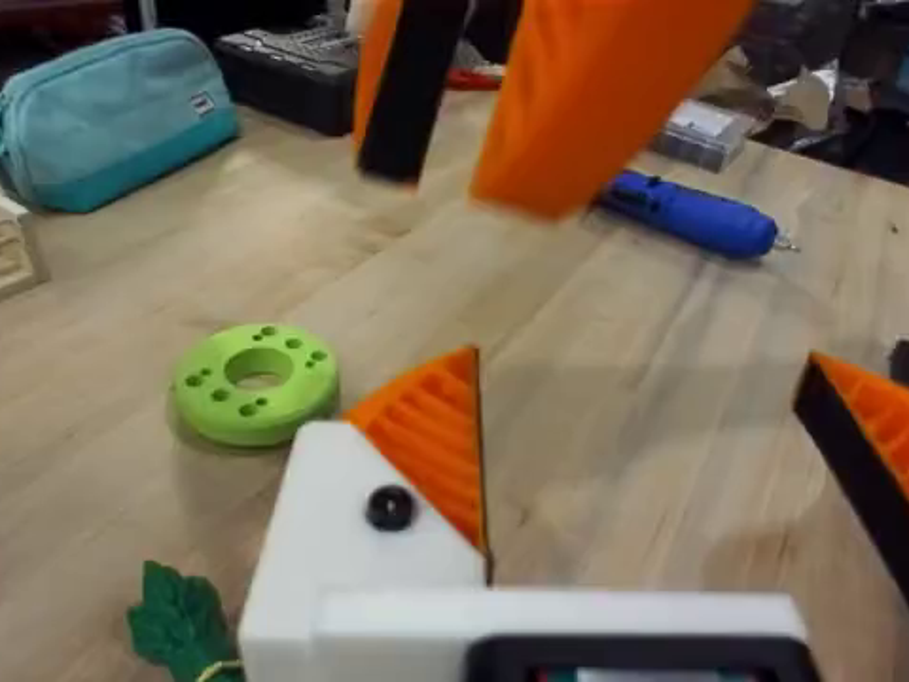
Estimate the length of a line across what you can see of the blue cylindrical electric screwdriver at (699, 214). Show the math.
Real size ≈ 4.2 cm
Edges: (691, 241), (707, 194)
Apparent size = √((707 - 691)² + (241 - 194)²) = 50 px
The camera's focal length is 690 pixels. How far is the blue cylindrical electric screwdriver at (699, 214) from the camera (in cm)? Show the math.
Distance = focal length × real size / apparent size = 690 × 4.2 / 50 = 58.0 cm
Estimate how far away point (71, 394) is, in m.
0.38
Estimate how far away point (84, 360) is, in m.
0.40
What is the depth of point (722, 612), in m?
0.12
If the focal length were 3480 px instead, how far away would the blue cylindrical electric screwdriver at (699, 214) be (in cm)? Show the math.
Distance = focal length × real size / apparent size = 3480 × 4.2 / 50 = 292.3 cm
